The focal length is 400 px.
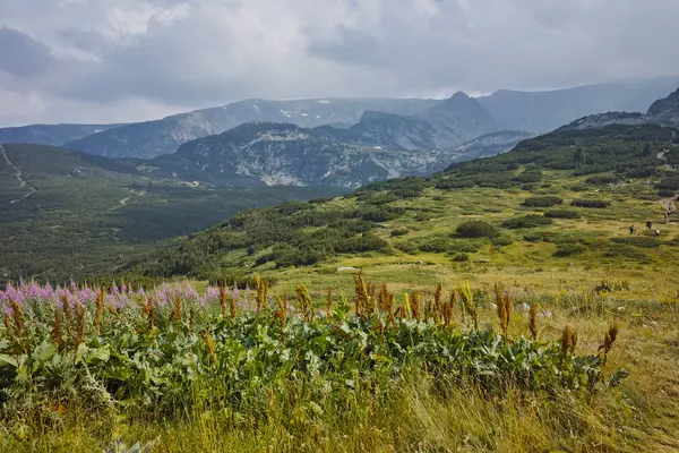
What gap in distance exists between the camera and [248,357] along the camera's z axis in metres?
3.87

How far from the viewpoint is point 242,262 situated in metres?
42.5

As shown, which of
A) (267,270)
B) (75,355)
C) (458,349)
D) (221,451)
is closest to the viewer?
(221,451)

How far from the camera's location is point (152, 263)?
56.0 metres

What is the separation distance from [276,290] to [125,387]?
51.0 feet

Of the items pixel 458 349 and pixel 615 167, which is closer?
pixel 458 349

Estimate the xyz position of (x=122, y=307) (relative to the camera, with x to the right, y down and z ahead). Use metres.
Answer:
(-4.17, 1.56, 7.77)

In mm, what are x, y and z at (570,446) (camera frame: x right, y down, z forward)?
(1808, 1720, 3154)

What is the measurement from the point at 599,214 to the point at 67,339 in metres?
54.7

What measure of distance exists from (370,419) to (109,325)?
4.40 meters

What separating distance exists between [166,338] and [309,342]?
62.1 inches

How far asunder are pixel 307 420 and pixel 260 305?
87.6 inches

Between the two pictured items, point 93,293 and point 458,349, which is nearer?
point 458,349

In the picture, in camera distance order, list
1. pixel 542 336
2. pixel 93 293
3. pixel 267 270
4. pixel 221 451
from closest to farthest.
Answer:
1. pixel 221 451
2. pixel 542 336
3. pixel 93 293
4. pixel 267 270

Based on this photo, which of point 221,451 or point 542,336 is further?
point 542,336

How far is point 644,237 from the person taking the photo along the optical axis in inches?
1323

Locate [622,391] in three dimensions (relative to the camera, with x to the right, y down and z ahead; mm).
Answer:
(2783, 1616, 3963)

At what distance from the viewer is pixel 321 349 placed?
14.4 ft

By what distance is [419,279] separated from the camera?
23531 millimetres

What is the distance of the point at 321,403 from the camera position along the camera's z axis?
11.8ft

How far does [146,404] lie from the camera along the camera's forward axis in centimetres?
357

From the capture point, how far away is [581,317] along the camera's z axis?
9156 mm

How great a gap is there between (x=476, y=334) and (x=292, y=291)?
15455 millimetres
